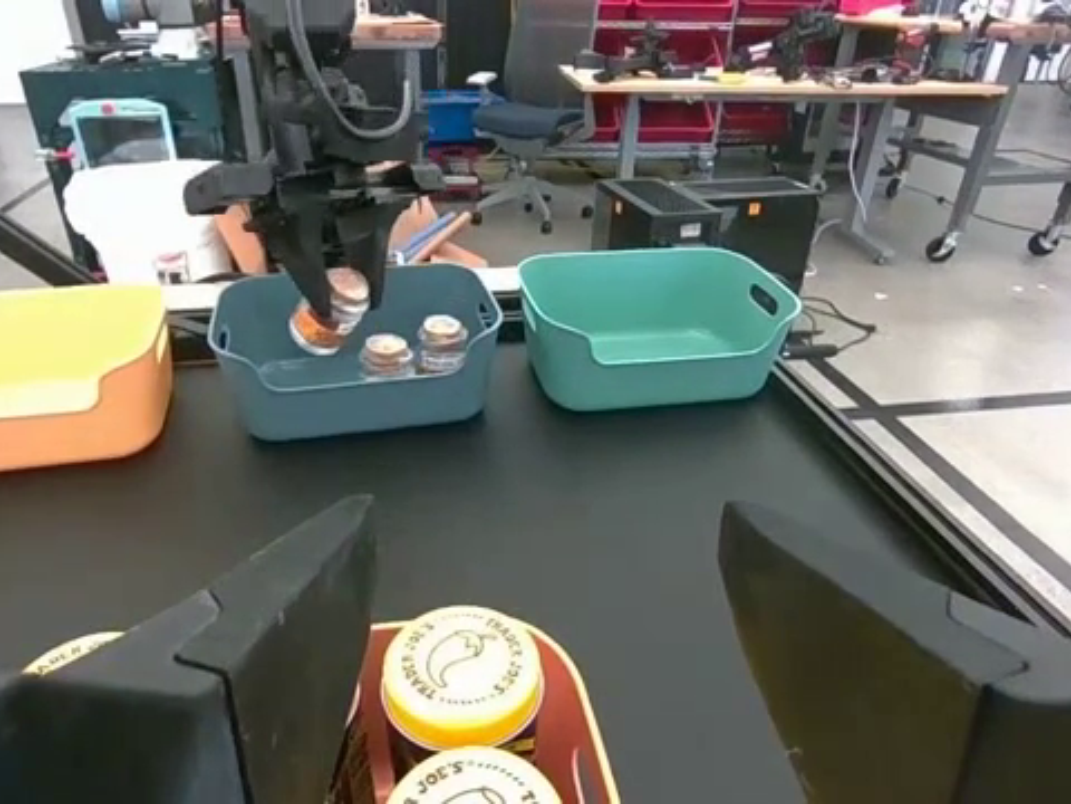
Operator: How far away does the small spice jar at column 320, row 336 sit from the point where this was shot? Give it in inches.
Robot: 20.4 in.
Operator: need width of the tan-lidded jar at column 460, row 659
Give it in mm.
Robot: 48 mm.
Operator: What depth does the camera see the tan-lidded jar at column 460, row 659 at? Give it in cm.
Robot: 22.2 cm.
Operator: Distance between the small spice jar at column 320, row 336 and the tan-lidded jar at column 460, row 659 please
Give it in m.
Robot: 0.341 m.
